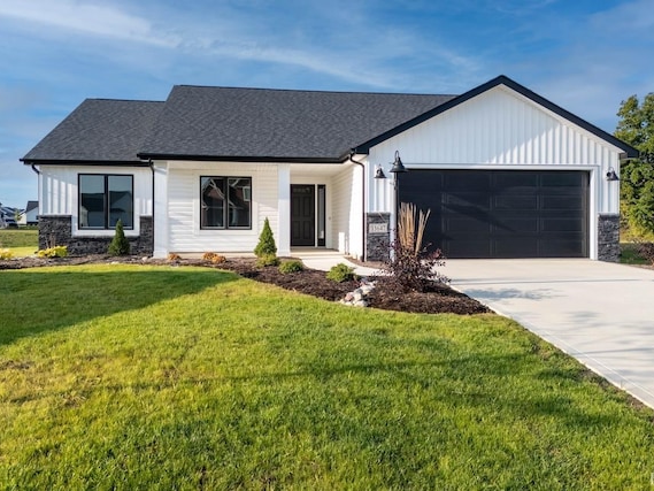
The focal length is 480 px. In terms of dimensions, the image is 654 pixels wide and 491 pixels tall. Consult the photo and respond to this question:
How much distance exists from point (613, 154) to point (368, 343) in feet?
38.3

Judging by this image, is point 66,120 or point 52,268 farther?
point 66,120

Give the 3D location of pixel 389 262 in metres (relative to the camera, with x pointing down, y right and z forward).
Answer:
(0.27, 0.97, 7.54)

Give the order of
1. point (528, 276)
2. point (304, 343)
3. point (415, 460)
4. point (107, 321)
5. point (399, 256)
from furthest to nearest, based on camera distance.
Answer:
point (528, 276) → point (399, 256) → point (107, 321) → point (304, 343) → point (415, 460)

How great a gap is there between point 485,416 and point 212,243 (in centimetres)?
1232

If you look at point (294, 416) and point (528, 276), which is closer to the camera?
point (294, 416)

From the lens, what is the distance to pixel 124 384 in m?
3.73

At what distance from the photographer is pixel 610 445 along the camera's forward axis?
2.96 m

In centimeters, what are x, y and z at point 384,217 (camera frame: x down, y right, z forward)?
(-72, 151, 1262)

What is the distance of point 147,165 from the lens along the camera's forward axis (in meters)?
14.9

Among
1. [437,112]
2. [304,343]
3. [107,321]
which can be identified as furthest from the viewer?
[437,112]

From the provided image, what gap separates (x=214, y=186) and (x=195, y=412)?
12.3 m

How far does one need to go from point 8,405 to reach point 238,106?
14.7 meters

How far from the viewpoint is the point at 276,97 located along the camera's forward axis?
58.4ft

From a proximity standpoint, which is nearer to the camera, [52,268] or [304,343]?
[304,343]

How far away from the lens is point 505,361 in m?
4.37

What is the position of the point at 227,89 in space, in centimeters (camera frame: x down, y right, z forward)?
(-582, -372, 1799)

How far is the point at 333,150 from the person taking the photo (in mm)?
14296

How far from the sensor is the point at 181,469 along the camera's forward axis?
266cm

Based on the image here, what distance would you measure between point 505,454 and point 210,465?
1.71 metres

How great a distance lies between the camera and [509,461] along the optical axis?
9.14 feet

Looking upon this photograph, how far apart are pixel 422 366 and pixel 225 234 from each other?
11.4m

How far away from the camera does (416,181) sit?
1285 centimetres
